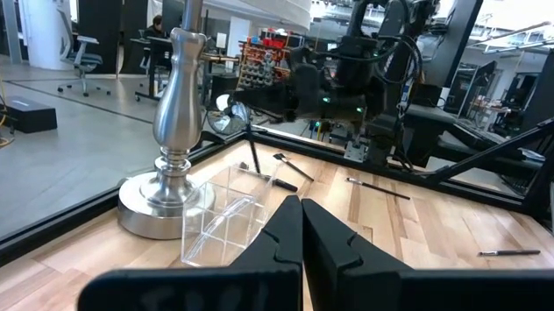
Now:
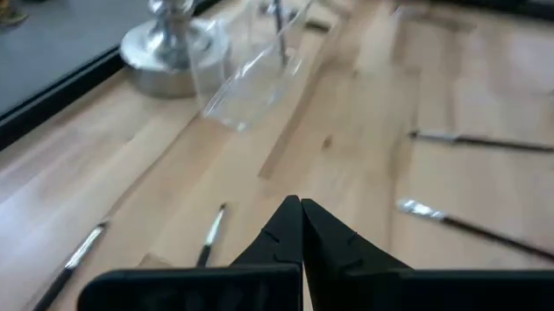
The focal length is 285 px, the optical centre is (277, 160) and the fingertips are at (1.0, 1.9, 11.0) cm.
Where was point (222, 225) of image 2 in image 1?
out of view
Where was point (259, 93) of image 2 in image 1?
[233, 241]
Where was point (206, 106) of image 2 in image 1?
[185, 251]
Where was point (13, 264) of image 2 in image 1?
out of view
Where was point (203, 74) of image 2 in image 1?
[188, 222]
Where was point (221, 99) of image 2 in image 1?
[199, 245]
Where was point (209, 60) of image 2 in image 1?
[196, 210]
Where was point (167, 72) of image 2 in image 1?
[156, 217]
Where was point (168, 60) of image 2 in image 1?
[159, 206]
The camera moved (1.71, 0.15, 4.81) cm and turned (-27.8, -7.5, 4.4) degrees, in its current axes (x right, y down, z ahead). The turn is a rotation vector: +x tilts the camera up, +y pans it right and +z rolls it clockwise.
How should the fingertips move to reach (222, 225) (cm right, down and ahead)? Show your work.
In image 1: out of view, so can't triangulate
Depth by eye ~ 22.1 cm
Right of the camera = (x - centre x) * depth / focal length = (222 - 277) * 22.1 / 285 = -4.3 cm
Down from the camera = (y - centre y) * depth / focal length = (225 - 160) * 22.1 / 285 = 5.0 cm
From the fingertips = (right, down, depth) - fingertips = (-4.3, 5.0, 22.1) - (1.0, 1.9, 11.0) = (-5.3, 3.1, 11.1) cm
Between the fingers? no
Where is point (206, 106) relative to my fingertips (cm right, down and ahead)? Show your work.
In image 1: (185, 251)
Lens distortion: small
Without the rotation = (185, 251) rotated by (27.8, 7.5, -4.4) degrees = (229, 114)
Shift in x = 229 - 206 = 23 px
Pixels from centre = 229 - 277 = -48 px
Depth = (focal length * move right - pixels from centre * move ahead) / shift = (285 * 1.71 - (-48) * 4.81) / 23 = (487.35 - (-230.88)) / 23 = 718.23 / 23 = 31.2 cm
Right of the camera = (x - centre x) * depth / focal length = (206 - 277) * 31.2 / 285 = -7.8 cm
Down from the camera = (y - centre y) * depth / focal length = (106 - 160) * 31.2 / 285 = -5.9 cm
From the fingertips = (right, down, depth) - fingertips = (-7.8, -5.9, 31.2) - (1.0, 1.9, 11.0) = (-8.8, -7.8, 20.2) cm
Between the fingers? no
